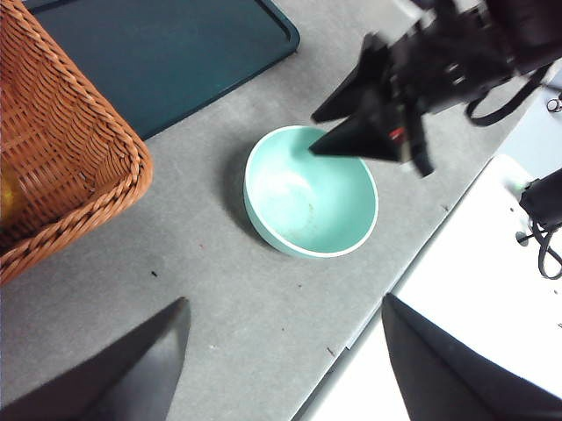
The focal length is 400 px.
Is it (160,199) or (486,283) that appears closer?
(160,199)

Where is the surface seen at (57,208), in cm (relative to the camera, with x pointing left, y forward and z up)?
(16.9, 29.5, 0.2)

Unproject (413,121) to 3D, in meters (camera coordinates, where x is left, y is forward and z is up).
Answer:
(-0.095, 0.304, 0.068)

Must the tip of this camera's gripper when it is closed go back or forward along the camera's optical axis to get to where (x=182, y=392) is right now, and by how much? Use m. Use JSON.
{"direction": "forward", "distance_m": 0.163}

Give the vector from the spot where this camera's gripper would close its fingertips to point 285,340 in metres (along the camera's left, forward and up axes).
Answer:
(0.002, 0.204, -0.077)

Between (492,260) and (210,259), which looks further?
(492,260)

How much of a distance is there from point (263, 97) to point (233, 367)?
0.265 meters

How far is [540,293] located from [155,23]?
1.656 feet

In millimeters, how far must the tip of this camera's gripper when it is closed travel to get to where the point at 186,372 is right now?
204

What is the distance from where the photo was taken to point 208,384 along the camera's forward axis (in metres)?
0.294

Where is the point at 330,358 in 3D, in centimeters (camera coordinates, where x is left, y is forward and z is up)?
(-3.6, 33.5, -12.4)

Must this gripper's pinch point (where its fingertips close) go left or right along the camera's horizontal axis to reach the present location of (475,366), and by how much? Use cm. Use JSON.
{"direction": "right", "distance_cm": 3.7}

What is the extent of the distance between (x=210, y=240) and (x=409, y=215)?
0.218 metres

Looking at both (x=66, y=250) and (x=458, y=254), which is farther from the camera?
(x=458, y=254)

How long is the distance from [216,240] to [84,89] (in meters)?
0.149

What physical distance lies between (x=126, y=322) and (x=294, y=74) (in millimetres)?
309

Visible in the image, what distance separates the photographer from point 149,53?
1.256 feet

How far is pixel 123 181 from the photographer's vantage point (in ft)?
0.864

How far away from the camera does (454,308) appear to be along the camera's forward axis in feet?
1.316

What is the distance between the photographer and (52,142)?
1.013 feet

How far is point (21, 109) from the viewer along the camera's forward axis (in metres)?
0.311

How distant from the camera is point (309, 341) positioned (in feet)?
1.096

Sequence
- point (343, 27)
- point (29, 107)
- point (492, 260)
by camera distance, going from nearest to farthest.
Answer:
point (29, 107) → point (492, 260) → point (343, 27)

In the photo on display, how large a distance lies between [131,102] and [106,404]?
0.327 meters

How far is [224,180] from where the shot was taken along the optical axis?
14.30 inches

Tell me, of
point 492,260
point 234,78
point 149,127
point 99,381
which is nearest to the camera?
point 99,381

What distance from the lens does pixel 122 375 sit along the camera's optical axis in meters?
0.081
